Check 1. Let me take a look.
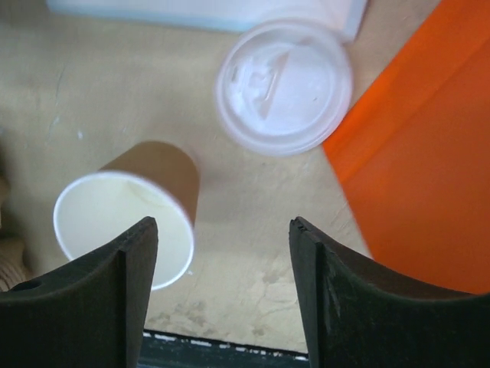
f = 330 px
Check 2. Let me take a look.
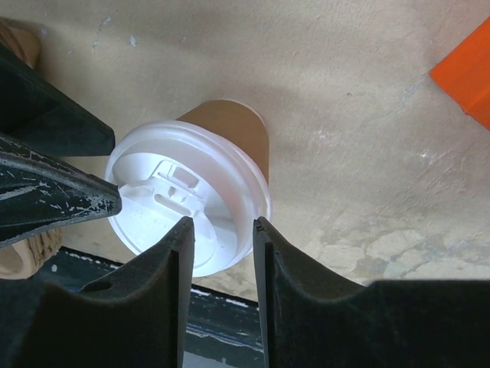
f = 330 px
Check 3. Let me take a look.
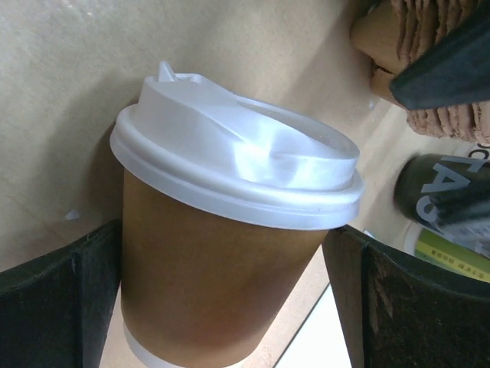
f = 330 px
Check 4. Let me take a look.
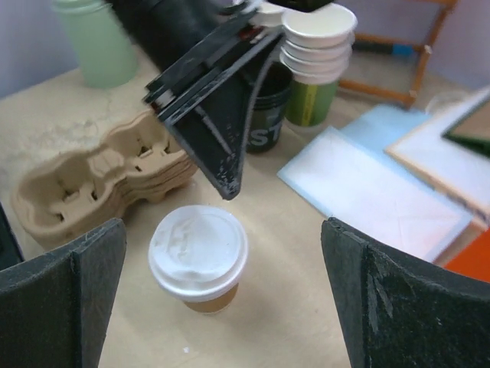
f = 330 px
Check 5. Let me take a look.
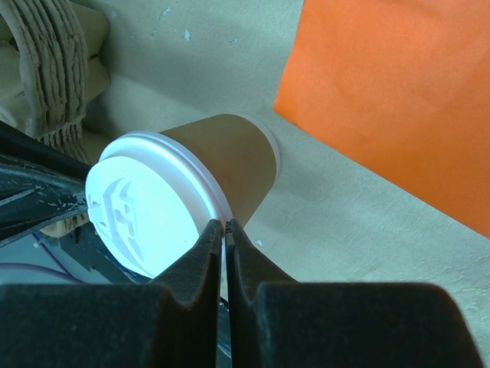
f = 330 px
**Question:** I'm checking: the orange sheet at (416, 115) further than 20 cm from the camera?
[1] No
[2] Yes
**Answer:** 1

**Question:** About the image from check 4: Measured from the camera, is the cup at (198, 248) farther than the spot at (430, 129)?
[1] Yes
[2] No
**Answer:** 2

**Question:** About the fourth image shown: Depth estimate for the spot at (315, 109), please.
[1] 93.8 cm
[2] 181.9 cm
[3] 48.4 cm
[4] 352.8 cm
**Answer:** 3

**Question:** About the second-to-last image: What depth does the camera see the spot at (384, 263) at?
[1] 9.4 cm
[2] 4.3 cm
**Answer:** 1

